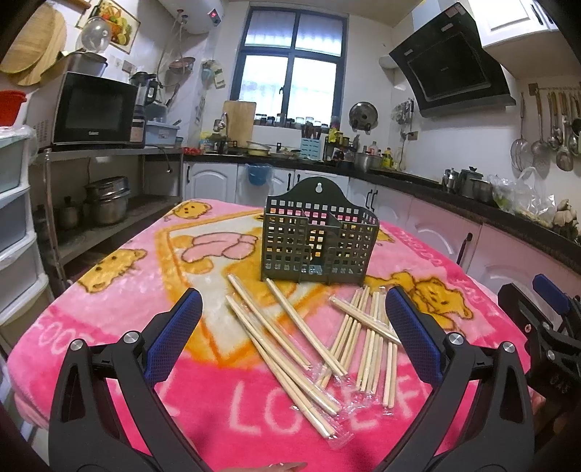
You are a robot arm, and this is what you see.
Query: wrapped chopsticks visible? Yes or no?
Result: Yes
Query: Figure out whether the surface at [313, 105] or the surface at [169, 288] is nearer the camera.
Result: The surface at [169, 288] is closer to the camera.
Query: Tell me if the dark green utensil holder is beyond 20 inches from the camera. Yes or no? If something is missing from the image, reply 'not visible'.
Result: No
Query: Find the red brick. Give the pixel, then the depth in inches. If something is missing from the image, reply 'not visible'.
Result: not visible
